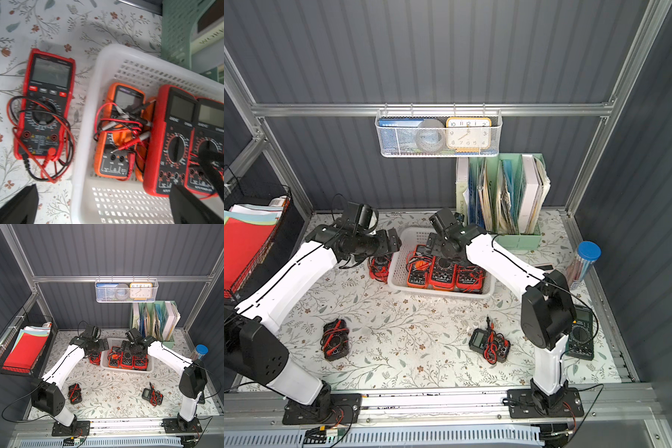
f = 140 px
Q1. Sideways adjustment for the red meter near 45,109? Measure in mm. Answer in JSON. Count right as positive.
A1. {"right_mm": -89}

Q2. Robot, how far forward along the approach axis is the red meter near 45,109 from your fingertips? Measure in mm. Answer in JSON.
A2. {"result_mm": 140}

